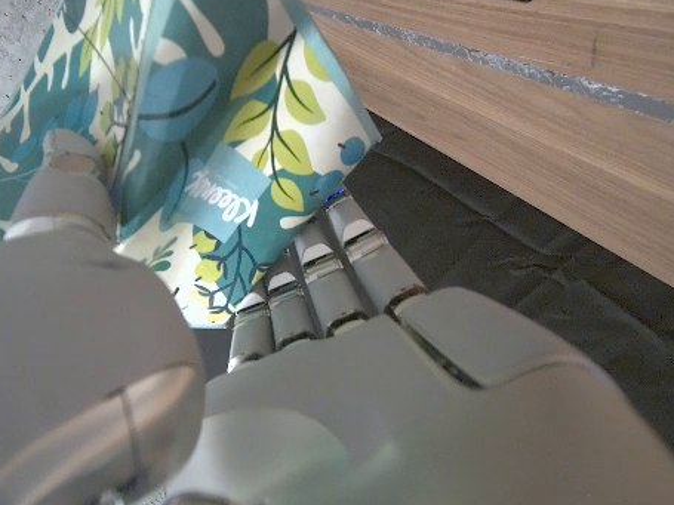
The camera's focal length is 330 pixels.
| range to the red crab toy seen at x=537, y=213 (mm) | No red crab toy visible |
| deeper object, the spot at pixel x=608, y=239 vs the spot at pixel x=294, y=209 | spot at pixel x=608, y=239 |
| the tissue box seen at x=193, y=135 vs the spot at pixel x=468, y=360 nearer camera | spot at pixel x=468, y=360 |
